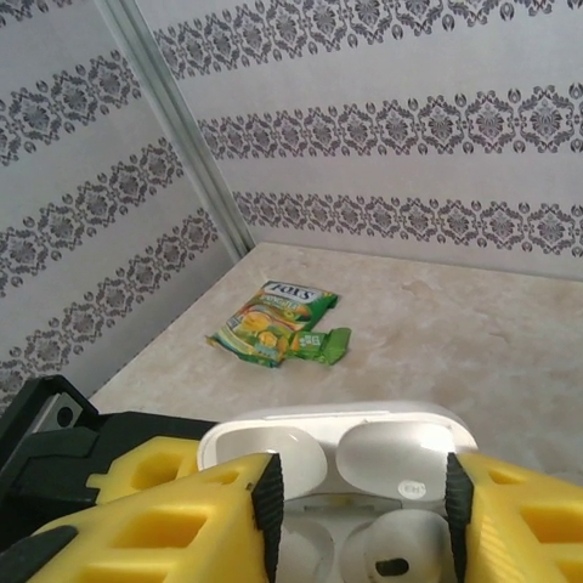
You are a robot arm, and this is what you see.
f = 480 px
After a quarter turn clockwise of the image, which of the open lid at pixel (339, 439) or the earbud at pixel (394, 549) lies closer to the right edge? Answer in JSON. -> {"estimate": "the open lid"}
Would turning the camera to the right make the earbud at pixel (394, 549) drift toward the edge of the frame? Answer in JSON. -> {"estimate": "no"}
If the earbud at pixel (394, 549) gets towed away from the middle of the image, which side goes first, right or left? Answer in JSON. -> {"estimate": "right"}
